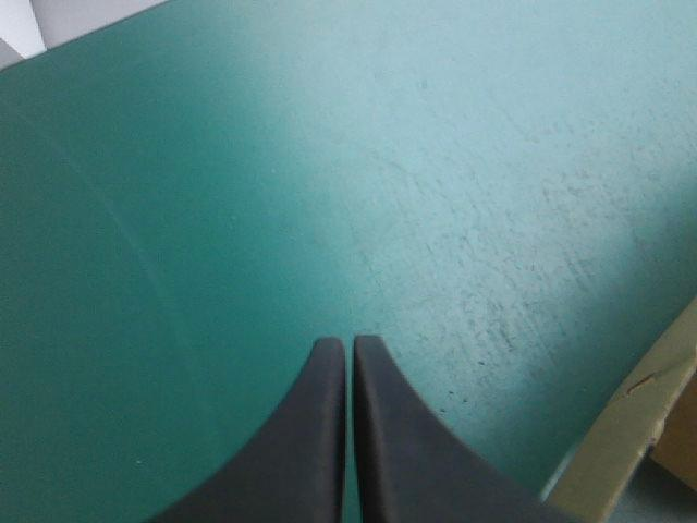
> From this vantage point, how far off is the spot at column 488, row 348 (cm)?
37.6 cm from the camera.
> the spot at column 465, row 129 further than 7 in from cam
yes
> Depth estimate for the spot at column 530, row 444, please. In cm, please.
It's roughly 35.5 cm from the lens.
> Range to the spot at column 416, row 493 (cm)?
I'd say 6.3 cm.
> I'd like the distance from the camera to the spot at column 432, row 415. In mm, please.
Maybe 84 mm.
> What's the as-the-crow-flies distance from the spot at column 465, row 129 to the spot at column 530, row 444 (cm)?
Just about 23.2 cm.
